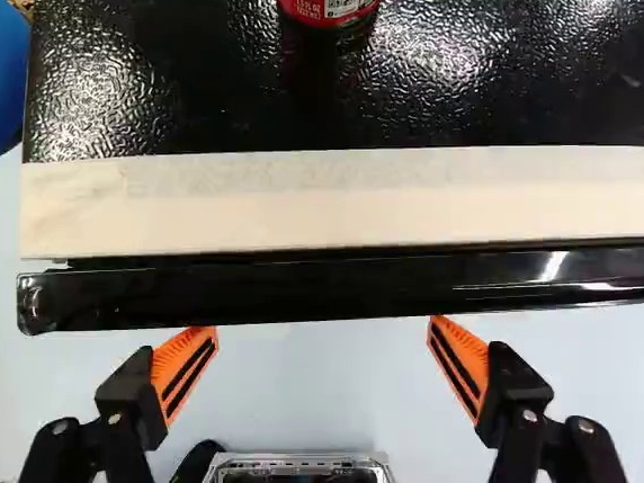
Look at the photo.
Does the spot at pixel (x=395, y=240) lie beyond 80 millimeters of the camera?
Answer: Yes.
what depth is the spot at pixel (x=140, y=224) at
I need it in millimetres. Digits only.
Answer: 135
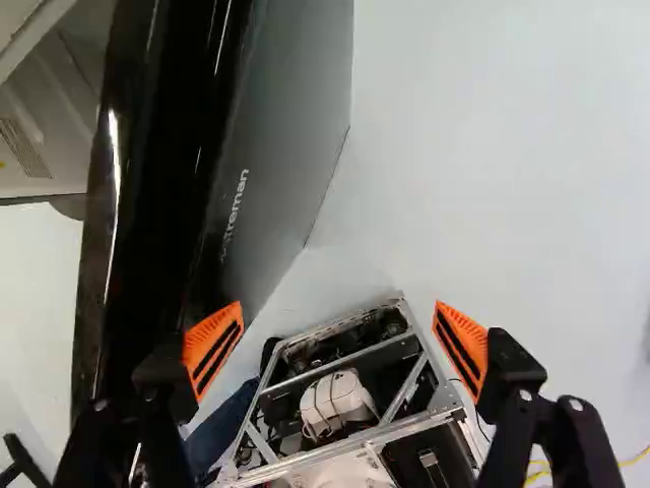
Does the spot at pixel (x=591, y=127) lie beyond 2000 millimeters of the camera?
Answer: No.
what depth is the spot at pixel (x=600, y=377) at
I need it in millimetres. Digits only.
Answer: 1042
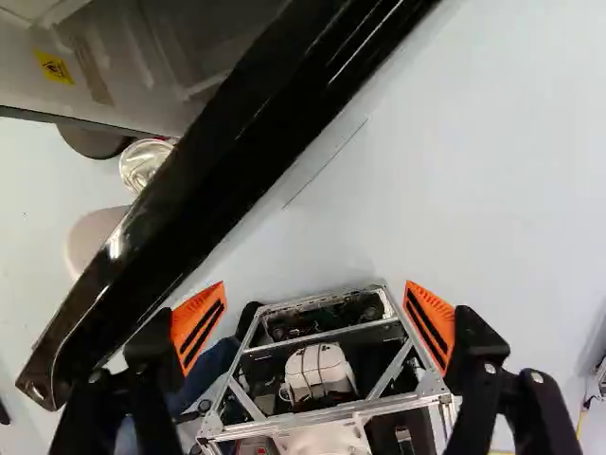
Does the spot at pixel (x=524, y=145) lie beyond 500 millimeters of the camera?
Answer: Yes.
what depth is the spot at pixel (x=218, y=326) at
I need it in millimetres. Digits only.
Answer: 1093
